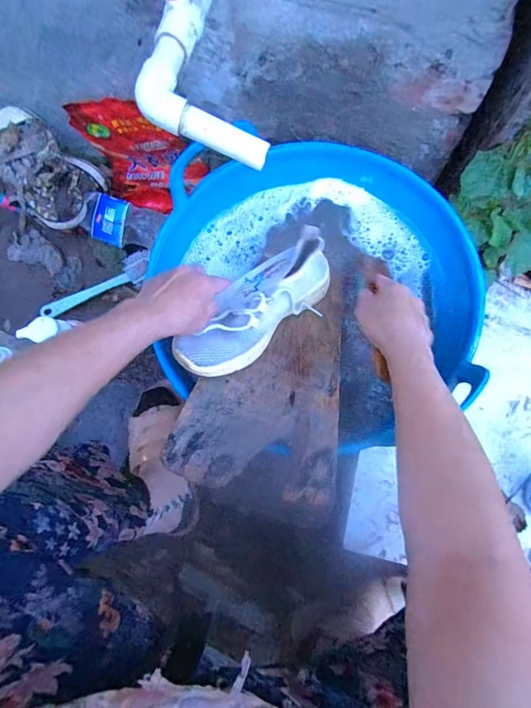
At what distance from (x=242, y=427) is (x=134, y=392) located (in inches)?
11.34

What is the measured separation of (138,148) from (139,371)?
37.5cm

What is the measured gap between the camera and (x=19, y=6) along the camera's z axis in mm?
468

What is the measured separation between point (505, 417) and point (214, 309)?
0.501 meters

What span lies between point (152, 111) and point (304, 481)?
37.6 cm

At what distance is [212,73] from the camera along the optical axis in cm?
47.0

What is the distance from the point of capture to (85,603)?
0.299m

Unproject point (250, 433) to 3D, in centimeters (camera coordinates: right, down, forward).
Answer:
(-1.5, 8.1, 37.7)

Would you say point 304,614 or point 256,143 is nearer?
point 256,143

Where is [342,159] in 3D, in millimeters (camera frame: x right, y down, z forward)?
(106, -268, 506)

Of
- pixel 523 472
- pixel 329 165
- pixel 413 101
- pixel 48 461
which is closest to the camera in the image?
pixel 48 461

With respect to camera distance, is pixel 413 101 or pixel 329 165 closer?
pixel 413 101

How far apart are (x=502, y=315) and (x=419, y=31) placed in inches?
17.68

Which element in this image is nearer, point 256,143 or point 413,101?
point 256,143

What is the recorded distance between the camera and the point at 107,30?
0.459 meters

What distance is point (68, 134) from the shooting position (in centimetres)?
63.3

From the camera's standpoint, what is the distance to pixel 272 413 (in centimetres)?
39.0

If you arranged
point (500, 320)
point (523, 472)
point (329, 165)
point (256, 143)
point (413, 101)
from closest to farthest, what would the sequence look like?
point (256, 143) → point (413, 101) → point (329, 165) → point (523, 472) → point (500, 320)

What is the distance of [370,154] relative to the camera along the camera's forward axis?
49.5cm

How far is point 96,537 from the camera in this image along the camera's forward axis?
36.5 cm

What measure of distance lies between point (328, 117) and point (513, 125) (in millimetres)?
218

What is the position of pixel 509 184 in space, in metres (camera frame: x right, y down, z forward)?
(0.312, -0.217, 0.470)

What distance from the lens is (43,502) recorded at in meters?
0.312
